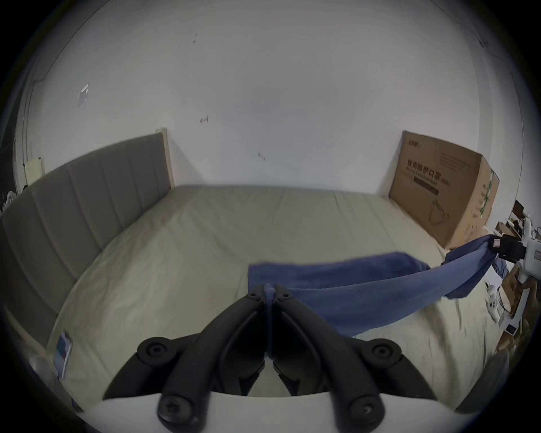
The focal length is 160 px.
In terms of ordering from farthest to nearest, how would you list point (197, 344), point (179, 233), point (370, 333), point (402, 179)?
point (402, 179), point (179, 233), point (370, 333), point (197, 344)

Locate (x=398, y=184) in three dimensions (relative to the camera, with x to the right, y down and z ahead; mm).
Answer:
(875, -224, 852)

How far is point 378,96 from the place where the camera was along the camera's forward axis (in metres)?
0.63

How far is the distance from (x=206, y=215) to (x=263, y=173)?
456 millimetres

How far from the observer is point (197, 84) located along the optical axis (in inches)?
24.92

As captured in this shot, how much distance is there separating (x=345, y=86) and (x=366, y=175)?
0.58 metres

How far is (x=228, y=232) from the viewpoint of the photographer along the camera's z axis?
528 mm

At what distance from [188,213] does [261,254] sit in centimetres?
38.5

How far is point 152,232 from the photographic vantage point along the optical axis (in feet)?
1.63

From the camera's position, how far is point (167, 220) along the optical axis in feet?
1.87

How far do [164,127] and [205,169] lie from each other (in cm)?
39.8

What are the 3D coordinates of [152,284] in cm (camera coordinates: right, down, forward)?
(-30.1, 17.3, 31.4)

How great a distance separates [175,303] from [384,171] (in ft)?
4.17

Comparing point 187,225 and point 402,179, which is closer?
point 187,225

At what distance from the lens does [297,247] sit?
1.564ft

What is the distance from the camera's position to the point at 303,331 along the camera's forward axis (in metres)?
0.06

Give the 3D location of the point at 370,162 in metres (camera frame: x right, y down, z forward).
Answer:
(0.641, -0.353, 0.869)

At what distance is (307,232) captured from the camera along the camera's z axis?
1.786ft

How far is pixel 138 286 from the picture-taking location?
11.76 inches

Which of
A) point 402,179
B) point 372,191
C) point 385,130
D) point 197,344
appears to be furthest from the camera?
point 372,191

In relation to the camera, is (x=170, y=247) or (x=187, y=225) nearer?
(x=170, y=247)

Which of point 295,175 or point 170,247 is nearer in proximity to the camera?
point 170,247

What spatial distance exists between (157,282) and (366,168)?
1178 millimetres
